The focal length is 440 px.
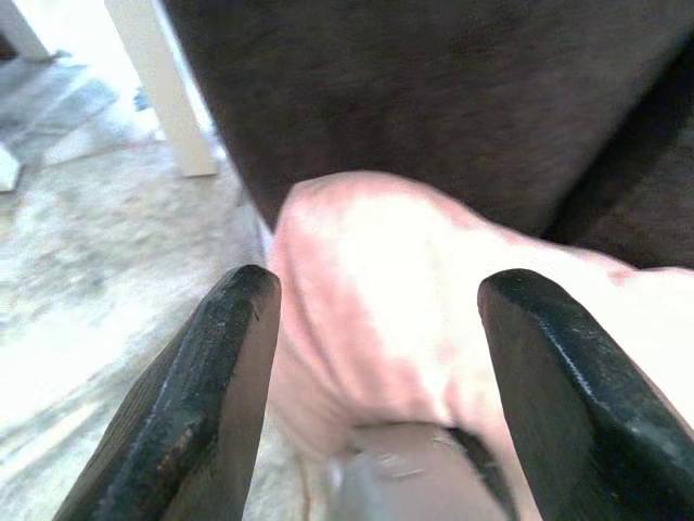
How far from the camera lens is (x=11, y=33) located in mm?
775

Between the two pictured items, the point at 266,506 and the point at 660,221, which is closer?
the point at 660,221

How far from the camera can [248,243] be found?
0.60m

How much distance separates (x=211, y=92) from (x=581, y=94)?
0.17 m

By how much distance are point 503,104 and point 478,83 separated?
0.71 inches

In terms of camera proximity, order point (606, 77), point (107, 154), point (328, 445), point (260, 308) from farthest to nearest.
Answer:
point (107, 154)
point (328, 445)
point (606, 77)
point (260, 308)

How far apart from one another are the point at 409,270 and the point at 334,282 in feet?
0.11

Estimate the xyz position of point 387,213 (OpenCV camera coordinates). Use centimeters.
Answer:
(1.8, -2.2, 20.6)

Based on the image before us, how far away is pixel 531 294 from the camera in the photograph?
0.08 m

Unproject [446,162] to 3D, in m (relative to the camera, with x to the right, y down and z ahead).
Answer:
(0.050, -0.051, 0.229)

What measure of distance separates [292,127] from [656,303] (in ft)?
0.67

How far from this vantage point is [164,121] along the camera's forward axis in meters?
0.57

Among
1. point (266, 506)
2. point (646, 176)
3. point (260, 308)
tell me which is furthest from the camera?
point (266, 506)

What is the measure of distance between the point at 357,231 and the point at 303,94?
0.217 ft

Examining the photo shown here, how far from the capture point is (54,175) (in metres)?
0.67

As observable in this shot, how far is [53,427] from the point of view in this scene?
1.579ft

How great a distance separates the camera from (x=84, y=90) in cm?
76.5

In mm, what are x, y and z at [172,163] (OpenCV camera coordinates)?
(-274, -149, 675)

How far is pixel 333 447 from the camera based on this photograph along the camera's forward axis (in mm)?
244

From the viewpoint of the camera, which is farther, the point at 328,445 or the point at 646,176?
the point at 328,445

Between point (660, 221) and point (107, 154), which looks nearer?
point (660, 221)

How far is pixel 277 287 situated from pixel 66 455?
1.678 ft

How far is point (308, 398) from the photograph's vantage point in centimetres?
22.9
